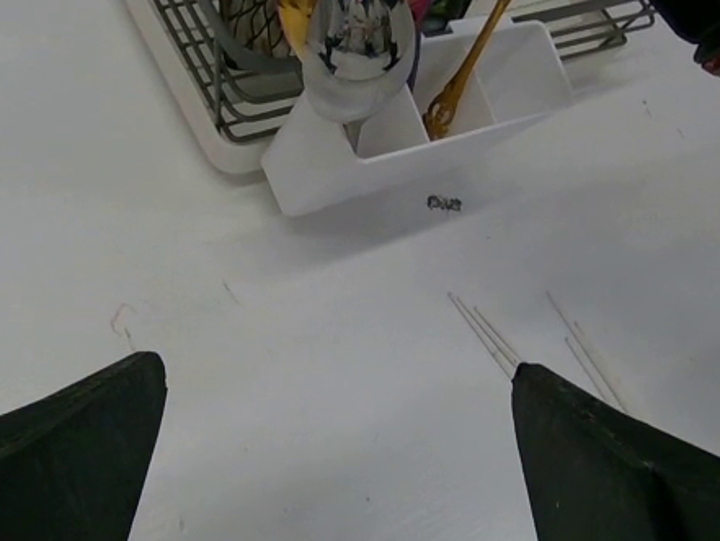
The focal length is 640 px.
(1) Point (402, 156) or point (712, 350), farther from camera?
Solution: point (712, 350)
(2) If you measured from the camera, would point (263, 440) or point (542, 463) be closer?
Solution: point (542, 463)
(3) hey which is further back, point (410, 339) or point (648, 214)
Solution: point (648, 214)
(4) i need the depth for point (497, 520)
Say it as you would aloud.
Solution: fifteen inches
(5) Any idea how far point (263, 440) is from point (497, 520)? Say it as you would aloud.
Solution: six inches
